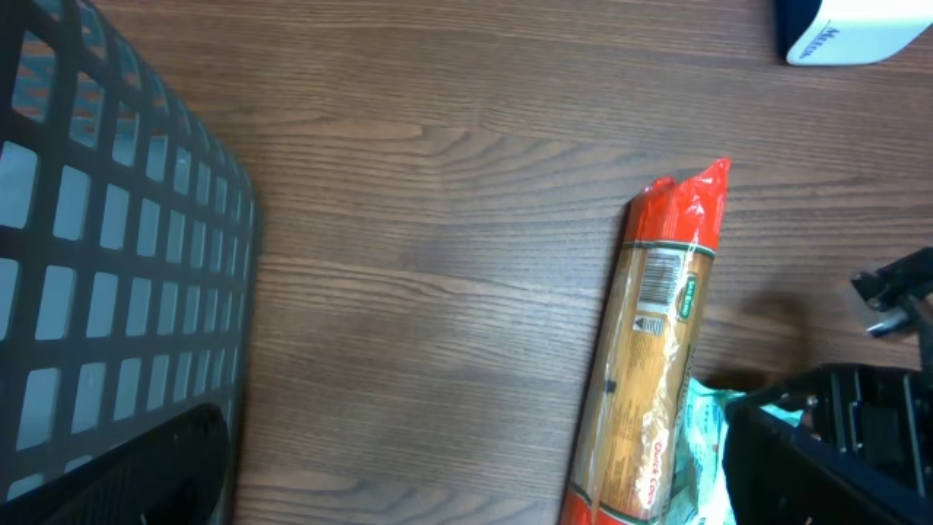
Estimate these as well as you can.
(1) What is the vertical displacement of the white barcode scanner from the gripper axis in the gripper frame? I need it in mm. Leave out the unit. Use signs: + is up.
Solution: 74
